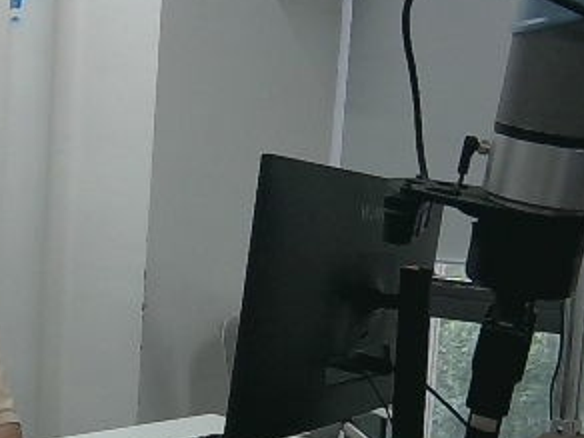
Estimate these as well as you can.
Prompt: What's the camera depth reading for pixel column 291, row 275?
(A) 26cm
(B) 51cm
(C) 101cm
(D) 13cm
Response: (C) 101cm

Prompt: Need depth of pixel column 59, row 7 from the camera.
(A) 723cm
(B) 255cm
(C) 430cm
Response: (B) 255cm

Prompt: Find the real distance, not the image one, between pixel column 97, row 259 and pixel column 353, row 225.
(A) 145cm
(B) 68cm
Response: (A) 145cm

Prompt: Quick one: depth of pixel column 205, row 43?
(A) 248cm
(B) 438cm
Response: (A) 248cm

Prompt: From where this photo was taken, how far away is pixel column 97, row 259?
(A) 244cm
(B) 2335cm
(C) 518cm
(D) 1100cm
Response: (A) 244cm

